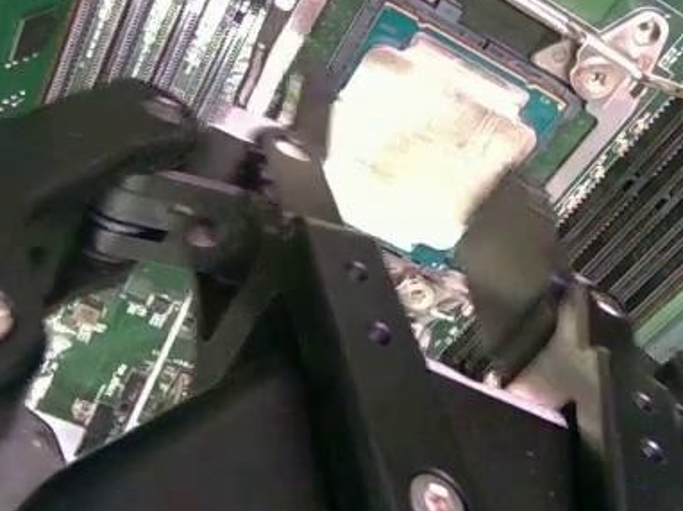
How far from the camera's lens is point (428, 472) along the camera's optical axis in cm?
6.6

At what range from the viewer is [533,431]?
0.295 feet

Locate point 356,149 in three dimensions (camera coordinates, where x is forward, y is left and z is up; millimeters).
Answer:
(156, -3, 24)

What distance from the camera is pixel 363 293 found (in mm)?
85

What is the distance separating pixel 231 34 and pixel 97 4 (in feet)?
0.092

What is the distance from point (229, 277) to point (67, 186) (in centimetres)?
3.2

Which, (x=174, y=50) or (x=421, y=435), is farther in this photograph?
(x=174, y=50)

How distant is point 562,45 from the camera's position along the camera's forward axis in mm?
143

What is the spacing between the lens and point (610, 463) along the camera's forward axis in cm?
8.1

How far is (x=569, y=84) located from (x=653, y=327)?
0.079 m

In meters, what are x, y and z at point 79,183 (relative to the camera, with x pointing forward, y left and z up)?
(0.084, 0.031, 0.009)

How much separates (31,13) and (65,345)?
11.2cm

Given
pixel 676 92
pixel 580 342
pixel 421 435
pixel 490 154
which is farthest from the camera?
pixel 490 154

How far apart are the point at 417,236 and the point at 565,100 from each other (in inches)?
1.83

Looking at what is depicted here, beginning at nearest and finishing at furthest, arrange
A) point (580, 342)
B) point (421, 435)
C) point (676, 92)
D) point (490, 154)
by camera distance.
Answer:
point (421, 435) → point (580, 342) → point (676, 92) → point (490, 154)

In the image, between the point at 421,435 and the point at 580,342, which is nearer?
the point at 421,435

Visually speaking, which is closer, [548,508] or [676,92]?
[548,508]

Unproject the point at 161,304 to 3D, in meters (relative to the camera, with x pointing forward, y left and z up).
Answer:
(0.199, 0.049, -0.013)

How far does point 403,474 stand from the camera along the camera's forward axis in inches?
2.55

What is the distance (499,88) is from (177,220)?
0.077m

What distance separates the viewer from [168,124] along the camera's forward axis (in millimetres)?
102

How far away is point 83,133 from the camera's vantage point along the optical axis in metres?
0.091

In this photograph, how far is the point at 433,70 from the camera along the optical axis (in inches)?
5.67
